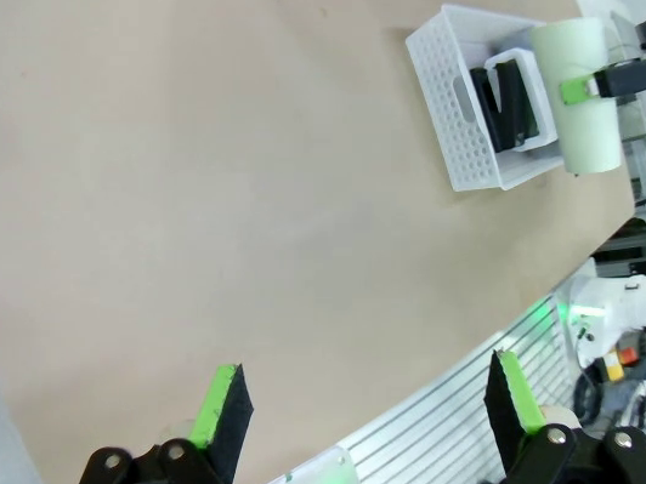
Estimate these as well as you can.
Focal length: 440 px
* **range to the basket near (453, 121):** 18.4 in
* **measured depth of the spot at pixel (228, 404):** 4.8 in
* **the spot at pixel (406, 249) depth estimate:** 17.8 in
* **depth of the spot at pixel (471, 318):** 19.6 in
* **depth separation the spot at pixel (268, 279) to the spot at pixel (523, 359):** 16.5 in
